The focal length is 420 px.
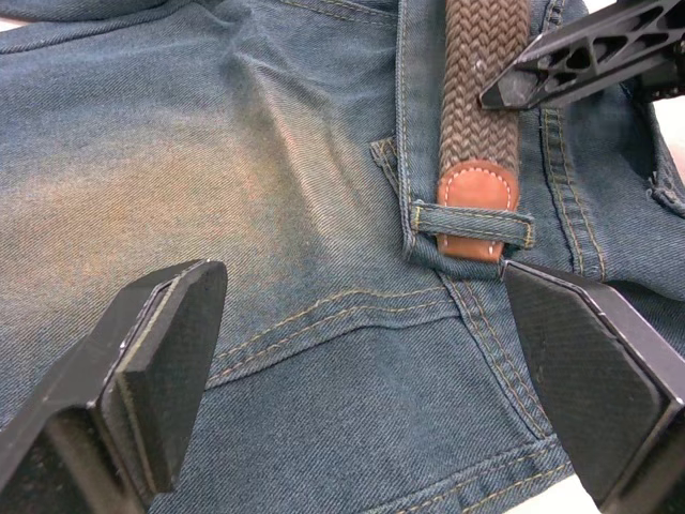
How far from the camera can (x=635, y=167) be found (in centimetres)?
19.4

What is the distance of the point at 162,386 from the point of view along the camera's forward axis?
0.212 ft

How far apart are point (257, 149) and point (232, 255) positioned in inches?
1.99

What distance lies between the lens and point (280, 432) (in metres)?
0.129

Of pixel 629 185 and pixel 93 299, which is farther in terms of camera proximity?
pixel 629 185

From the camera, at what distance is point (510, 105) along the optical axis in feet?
0.537

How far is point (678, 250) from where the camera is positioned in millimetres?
164

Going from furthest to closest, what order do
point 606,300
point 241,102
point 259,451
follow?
point 241,102 > point 259,451 > point 606,300

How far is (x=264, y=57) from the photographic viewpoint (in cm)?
19.9

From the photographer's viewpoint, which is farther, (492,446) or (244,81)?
(244,81)

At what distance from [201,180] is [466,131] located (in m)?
0.109

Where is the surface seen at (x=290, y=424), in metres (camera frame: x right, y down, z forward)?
(-0.016, 0.052, 0.131)

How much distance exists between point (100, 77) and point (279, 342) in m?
0.147

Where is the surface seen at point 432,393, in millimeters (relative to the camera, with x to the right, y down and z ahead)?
(31, 46, 141)

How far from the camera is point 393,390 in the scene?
0.139 metres

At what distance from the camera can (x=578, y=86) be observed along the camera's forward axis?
15.5cm

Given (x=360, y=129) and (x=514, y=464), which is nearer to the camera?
(x=514, y=464)

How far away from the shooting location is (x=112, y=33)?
200 millimetres

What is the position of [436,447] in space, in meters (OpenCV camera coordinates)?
(0.030, 0.060, 0.131)

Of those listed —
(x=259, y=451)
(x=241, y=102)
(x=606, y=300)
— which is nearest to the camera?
(x=606, y=300)

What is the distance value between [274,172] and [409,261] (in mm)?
66

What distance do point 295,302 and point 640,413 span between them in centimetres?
10.7
